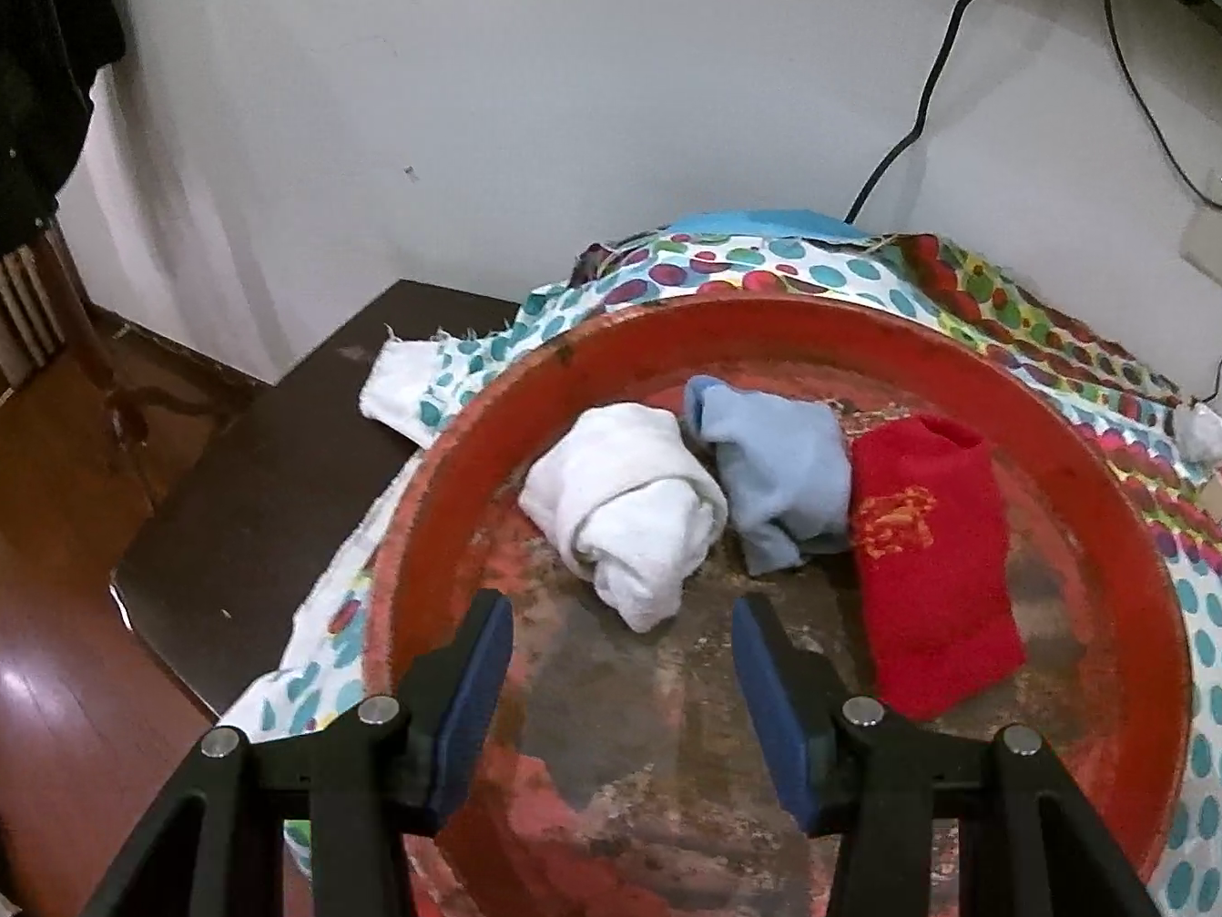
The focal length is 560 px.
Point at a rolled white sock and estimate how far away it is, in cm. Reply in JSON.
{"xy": [630, 516], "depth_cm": 16.8}
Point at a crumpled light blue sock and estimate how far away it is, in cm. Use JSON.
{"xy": [779, 475], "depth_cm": 18.4}
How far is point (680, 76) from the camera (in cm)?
36.2
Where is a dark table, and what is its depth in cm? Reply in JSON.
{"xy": [266, 462], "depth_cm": 42.4}
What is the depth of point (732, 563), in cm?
20.8
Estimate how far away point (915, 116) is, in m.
0.31
